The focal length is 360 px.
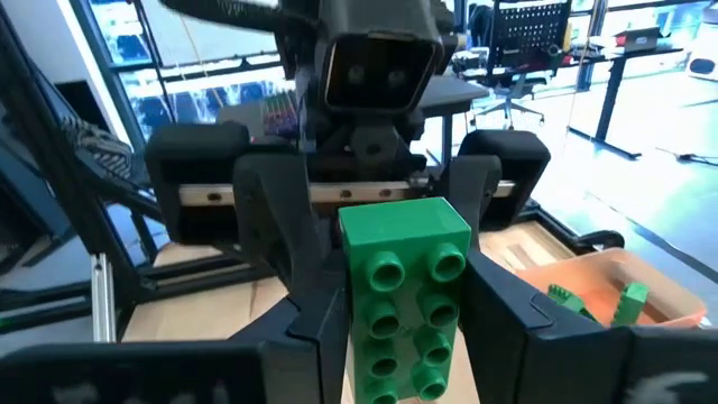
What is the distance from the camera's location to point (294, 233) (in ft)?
0.486

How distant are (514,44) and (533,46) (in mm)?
122

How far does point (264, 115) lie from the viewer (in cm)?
114.0

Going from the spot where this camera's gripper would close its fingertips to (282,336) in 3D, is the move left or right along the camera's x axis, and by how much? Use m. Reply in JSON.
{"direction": "left", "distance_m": 0.025}

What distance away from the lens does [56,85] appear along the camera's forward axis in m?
2.687

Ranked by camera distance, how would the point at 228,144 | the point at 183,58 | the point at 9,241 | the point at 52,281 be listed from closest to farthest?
the point at 228,144, the point at 52,281, the point at 9,241, the point at 183,58

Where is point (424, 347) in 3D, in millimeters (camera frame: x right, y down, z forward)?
(16, 41, 103)

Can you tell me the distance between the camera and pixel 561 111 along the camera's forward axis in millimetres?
3527

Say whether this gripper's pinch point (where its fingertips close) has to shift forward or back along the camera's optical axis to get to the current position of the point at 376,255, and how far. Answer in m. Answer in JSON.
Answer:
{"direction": "back", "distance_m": 0.019}

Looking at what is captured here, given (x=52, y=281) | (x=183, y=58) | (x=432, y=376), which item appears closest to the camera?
(x=432, y=376)

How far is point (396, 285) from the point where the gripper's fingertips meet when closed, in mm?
18

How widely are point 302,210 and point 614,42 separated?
10.531 feet

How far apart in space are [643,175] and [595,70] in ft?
5.101

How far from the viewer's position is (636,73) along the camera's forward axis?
162.19 inches

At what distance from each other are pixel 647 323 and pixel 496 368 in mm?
539

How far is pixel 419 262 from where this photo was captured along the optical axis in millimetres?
93

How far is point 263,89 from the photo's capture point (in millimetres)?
3089

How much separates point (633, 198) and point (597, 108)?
1.518m

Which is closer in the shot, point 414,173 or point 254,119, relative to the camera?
point 414,173

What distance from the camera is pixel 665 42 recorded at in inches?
92.45

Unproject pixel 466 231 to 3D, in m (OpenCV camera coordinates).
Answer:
(0.025, 0.007, 0.093)

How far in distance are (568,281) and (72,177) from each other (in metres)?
0.688

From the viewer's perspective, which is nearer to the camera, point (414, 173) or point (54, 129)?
point (414, 173)

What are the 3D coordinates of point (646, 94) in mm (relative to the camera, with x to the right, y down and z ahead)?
(3036, -1168, 3893)

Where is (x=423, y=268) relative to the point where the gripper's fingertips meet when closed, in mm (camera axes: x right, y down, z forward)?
(4, -1, -14)

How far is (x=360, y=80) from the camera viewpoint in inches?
6.13

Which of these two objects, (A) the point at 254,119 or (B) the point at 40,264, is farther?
(B) the point at 40,264
